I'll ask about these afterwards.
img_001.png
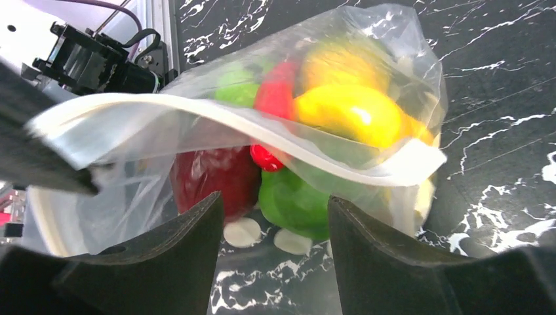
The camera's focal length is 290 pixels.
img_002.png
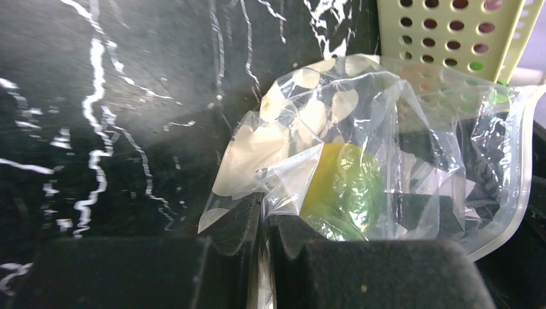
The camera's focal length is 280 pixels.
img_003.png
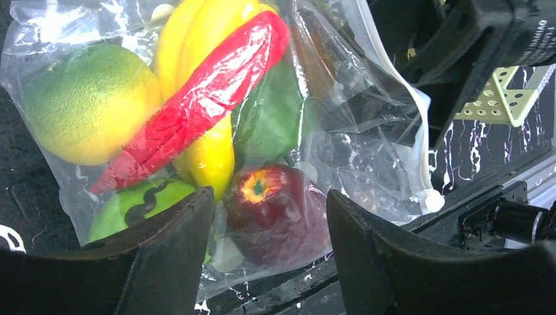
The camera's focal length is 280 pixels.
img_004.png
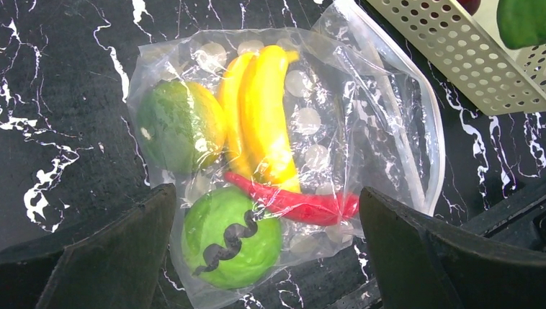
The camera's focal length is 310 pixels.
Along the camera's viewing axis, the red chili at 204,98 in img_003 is 14.6 cm out.
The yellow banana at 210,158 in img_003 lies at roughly 15.9 cm from the camera.
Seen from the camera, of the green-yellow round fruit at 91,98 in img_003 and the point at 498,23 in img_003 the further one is the green-yellow round fruit at 91,98 in img_003.
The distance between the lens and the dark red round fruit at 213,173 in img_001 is 21.7 cm.
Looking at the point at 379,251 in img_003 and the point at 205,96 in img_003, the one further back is the point at 205,96 in img_003.
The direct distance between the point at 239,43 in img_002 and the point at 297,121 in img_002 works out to 6.2 cm.
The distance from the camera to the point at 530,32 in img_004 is 27.0 cm.
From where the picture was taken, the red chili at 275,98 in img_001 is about 21.0 cm away.
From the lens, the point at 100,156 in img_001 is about 6.4 cm away.
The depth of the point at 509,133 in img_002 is 18.7 cm.
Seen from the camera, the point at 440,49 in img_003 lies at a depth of 14.3 cm.
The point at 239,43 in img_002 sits 12.2 cm from the camera.
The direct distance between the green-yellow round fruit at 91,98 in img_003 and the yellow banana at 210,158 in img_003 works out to 7.3 cm.
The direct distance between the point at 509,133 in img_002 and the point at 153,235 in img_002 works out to 23.0 cm.
